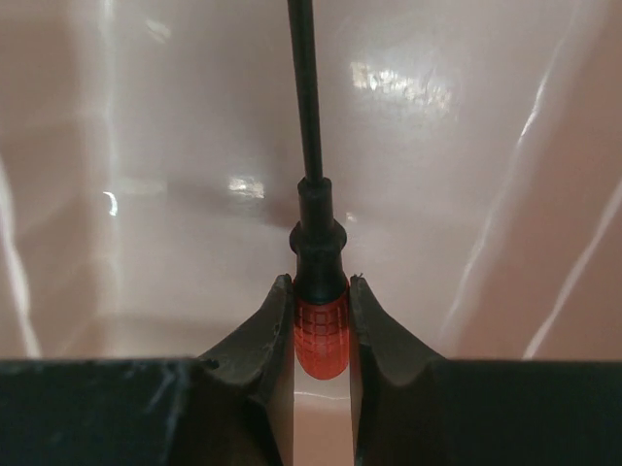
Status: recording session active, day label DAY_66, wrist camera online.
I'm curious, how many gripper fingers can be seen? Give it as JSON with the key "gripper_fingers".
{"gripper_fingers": 2}
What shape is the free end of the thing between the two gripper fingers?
The end is rounded, like a smooth dome.
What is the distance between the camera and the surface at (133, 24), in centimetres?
13.6 cm
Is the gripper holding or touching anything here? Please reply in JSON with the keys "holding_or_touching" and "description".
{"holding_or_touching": true, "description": "a red and black object with a long, thin dark rod"}
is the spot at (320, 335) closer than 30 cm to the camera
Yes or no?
Yes
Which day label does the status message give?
The status message gives the day label DAY_66.
